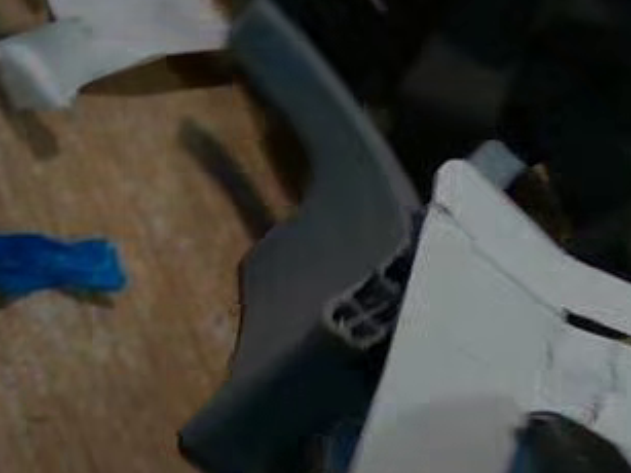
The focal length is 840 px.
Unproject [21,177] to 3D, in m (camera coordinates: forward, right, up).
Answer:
(0.177, -0.060, 0.012)

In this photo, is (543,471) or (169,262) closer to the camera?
(543,471)

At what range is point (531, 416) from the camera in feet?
0.388

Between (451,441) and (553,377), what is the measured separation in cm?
2.5

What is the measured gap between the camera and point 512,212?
0.497 feet

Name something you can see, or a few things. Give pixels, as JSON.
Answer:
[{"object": "white card", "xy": [609, 430]}]

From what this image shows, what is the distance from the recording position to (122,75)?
217mm

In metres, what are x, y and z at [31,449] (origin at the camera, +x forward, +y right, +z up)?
(0.141, -0.048, -0.036)

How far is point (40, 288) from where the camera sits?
0.530 ft

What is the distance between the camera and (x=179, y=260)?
0.640ft

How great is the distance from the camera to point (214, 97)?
0.237 metres

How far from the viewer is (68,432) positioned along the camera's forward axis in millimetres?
148

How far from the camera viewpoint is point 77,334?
16.2 cm

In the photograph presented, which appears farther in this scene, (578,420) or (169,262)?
(169,262)

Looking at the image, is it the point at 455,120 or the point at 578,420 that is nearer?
the point at 578,420

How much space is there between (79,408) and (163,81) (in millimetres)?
104

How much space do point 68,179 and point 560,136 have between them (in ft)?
0.424
